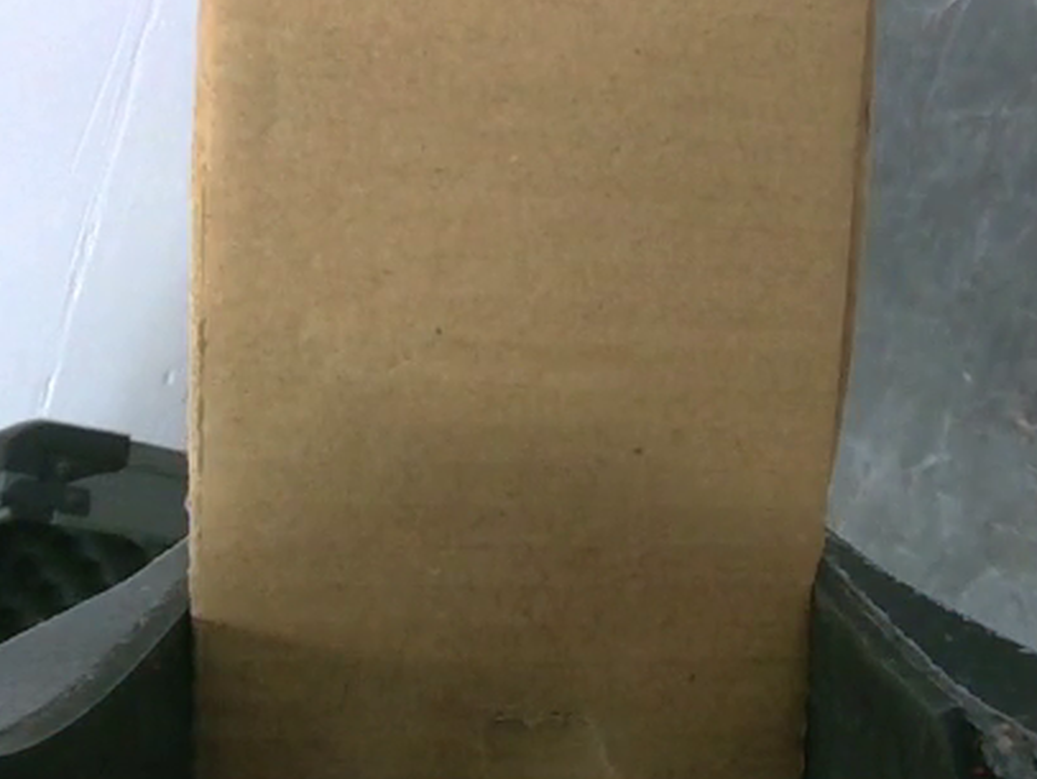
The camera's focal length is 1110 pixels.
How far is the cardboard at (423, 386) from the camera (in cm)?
10.3
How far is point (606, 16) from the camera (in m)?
0.098
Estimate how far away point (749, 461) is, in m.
0.105
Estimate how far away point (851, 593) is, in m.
0.105
